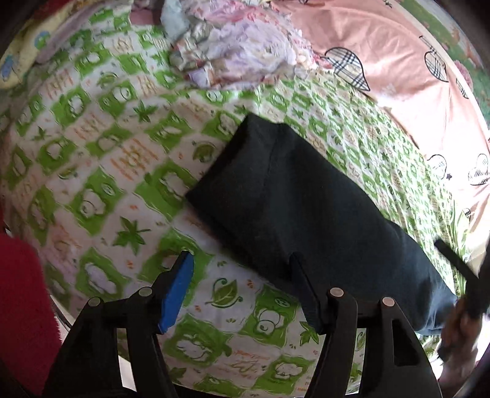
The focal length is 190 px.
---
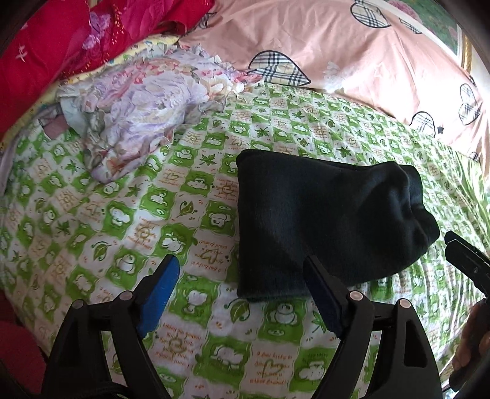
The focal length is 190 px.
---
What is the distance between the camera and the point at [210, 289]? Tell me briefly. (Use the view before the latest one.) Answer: Around 12.2 cm.
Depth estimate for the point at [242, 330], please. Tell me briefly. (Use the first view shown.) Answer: Roughly 11.6 cm from the viewpoint.
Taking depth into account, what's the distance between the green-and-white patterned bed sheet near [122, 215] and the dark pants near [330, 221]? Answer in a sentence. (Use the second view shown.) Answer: I get 22.6 cm.
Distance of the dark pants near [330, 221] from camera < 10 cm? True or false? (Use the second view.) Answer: false
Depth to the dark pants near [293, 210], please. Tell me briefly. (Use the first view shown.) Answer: Roughly 13.5 cm from the viewpoint.
